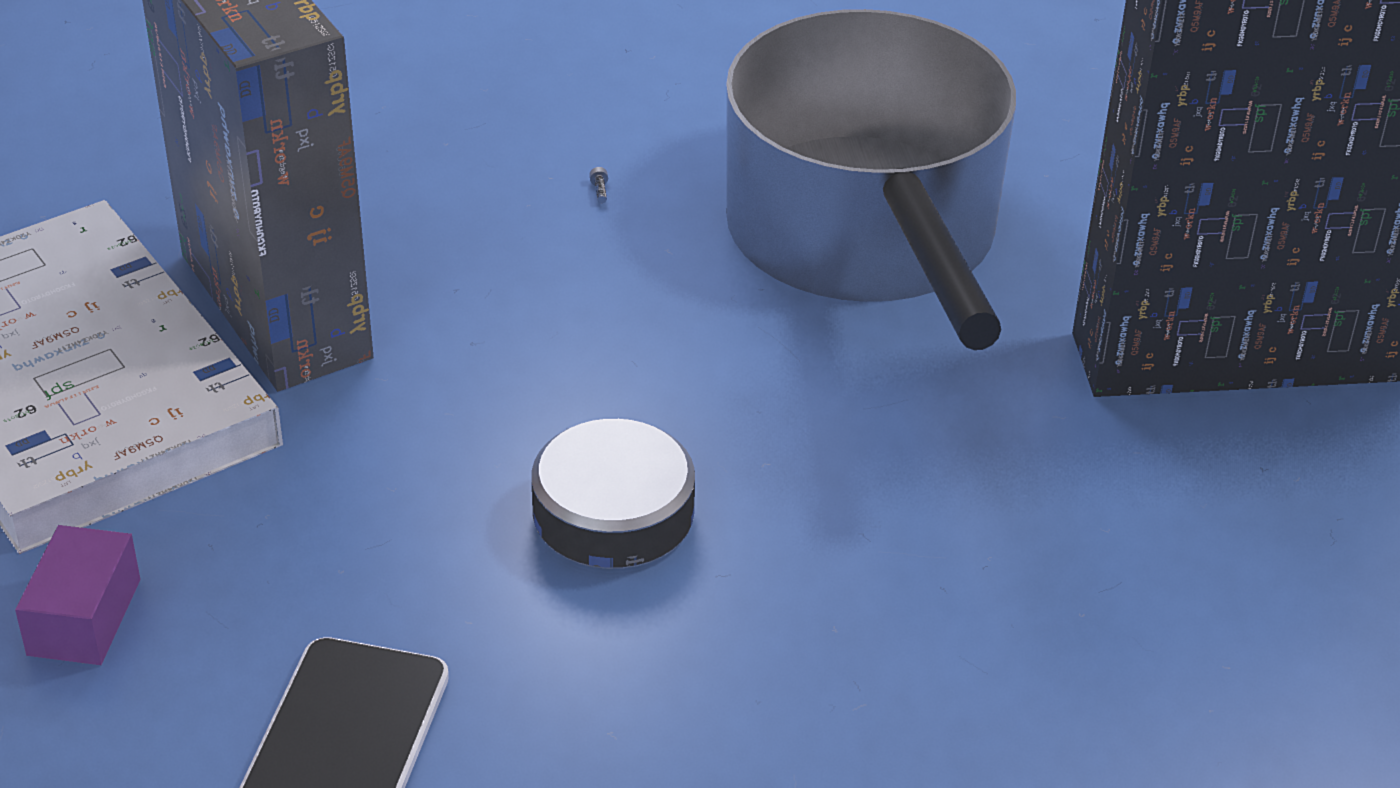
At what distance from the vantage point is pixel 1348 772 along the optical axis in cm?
113.3

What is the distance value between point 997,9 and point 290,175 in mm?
598

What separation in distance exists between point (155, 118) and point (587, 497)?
0.479 metres

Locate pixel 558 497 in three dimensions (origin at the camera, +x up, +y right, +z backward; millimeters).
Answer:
(-53, -72, -1213)

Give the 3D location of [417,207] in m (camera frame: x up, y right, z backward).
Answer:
(0.114, -0.173, -1.454)

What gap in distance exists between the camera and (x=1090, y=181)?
148.8cm

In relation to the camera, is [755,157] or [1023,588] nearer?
[1023,588]

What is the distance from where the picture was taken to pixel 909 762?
113.2 cm

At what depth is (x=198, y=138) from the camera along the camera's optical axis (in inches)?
50.73

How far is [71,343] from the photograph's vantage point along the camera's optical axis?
4.290 ft

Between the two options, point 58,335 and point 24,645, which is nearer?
point 24,645

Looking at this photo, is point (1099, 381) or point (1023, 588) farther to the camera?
point (1099, 381)

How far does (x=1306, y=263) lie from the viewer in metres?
1.283

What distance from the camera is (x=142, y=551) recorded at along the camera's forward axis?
1.228 m

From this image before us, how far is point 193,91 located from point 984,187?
1.476ft

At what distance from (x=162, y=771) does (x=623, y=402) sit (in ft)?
1.116

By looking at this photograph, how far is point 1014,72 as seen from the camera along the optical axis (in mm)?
1579
